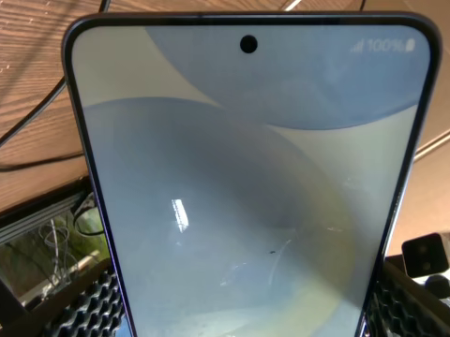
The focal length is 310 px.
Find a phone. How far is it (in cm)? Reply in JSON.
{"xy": [250, 112], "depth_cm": 6.3}
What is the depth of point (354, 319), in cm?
9.1
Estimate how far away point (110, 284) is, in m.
0.087
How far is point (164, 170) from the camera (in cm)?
7.0
